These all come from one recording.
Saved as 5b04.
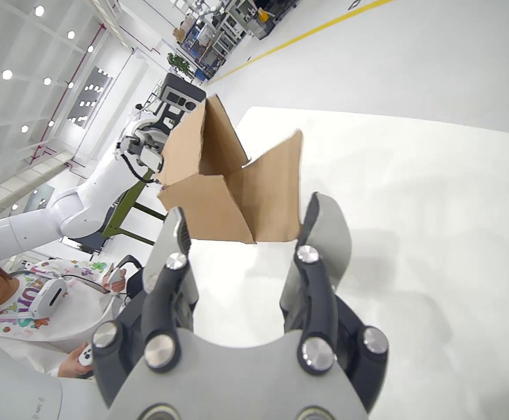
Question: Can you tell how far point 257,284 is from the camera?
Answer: 334 millimeters

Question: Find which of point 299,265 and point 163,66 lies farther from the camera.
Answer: point 163,66

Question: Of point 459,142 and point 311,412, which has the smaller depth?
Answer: point 311,412

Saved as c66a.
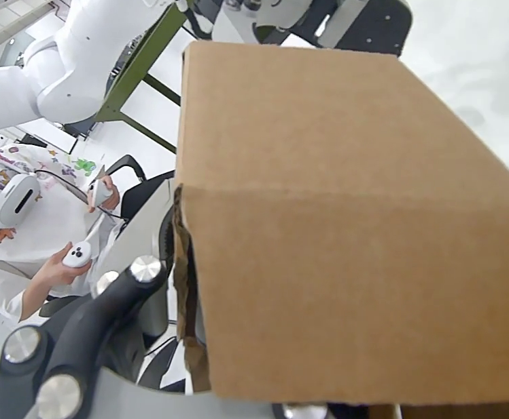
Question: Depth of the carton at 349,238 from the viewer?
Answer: 69 millimeters

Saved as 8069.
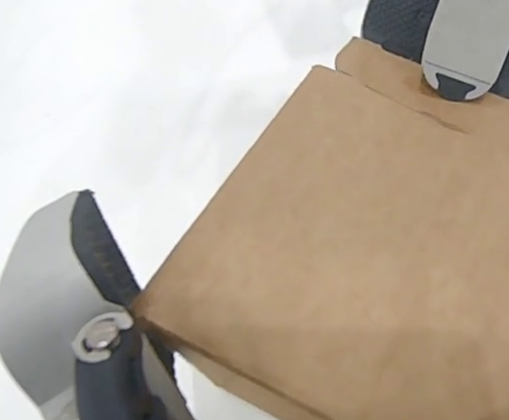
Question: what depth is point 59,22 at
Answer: 279 millimeters

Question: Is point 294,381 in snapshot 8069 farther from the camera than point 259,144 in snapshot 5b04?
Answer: no

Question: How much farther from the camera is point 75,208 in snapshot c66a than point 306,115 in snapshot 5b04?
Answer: 401 millimeters

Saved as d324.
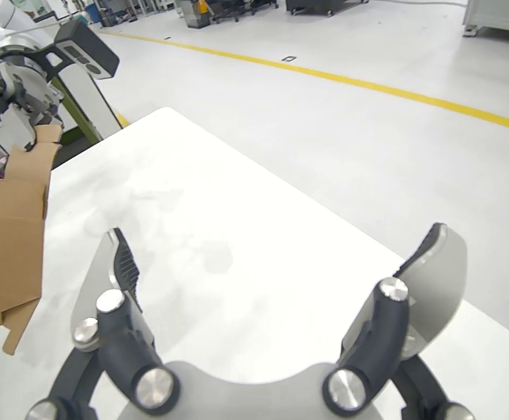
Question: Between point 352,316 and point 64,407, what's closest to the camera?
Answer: point 64,407

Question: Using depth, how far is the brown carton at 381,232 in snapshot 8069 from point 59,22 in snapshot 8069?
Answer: 243 millimeters

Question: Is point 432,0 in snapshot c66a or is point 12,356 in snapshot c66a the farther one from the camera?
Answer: point 432,0 in snapshot c66a

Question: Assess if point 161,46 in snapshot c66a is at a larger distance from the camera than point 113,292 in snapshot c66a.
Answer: yes

